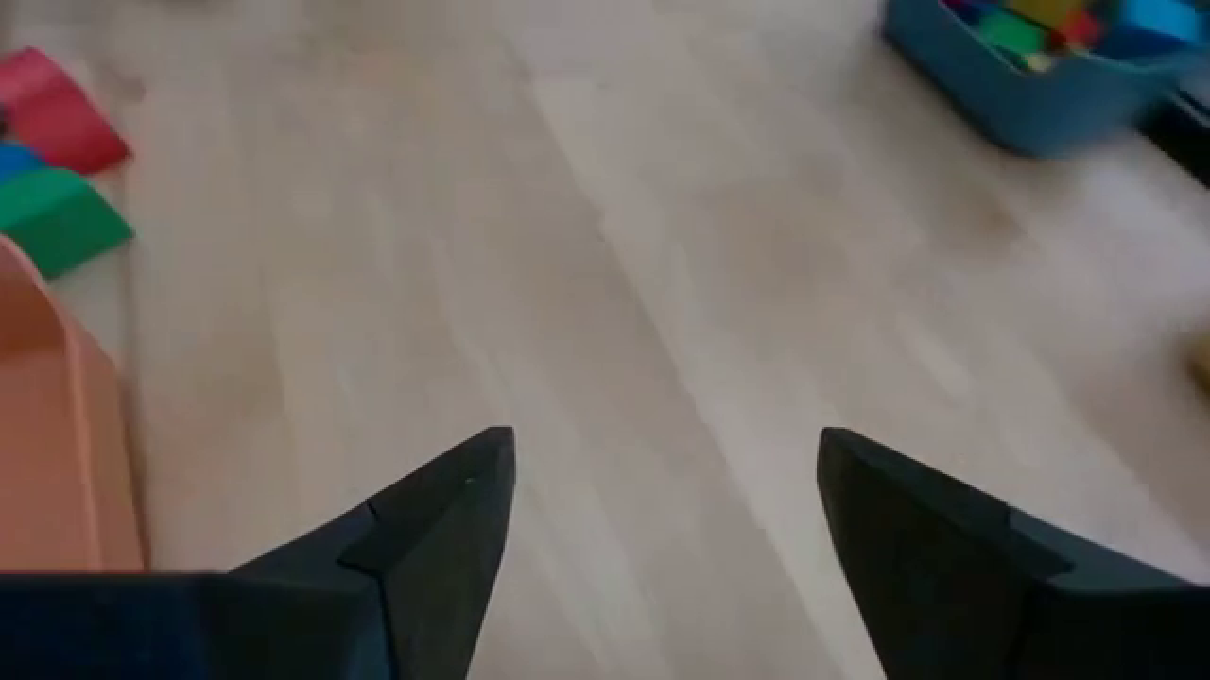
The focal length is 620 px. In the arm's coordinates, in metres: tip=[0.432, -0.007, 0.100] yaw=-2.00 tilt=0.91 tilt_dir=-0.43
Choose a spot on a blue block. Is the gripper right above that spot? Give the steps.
Blue block: at (19, 159)
Spot straight below the gripper: (643, 569)
Gap right in the picture ≈ -0.244 m
Gap up in the picture ≈ 0.144 m
Picture right, in the arm's axes = (cos(yaw), sin(yaw)) = (cos(-2.00), sin(-2.00)) = (-0.416, -0.909)
Picture up, in the arm's axes = (-sin(yaw), cos(yaw)) = (0.909, -0.416)
Move = gap right × picture right + gap up × picture up = -0.244 × (-0.416, -0.909) + 0.144 × (0.909, -0.416) = (0.232, 0.162) m
Goal = tip + move = (0.432, -0.007) + (0.232, 0.162) = (0.664, 0.155) m
Length of the move = √(0.232² + 0.162²) = 0.283 m
Lined up (within 0.02 m)? 0.283 ≥ 0.02, so no
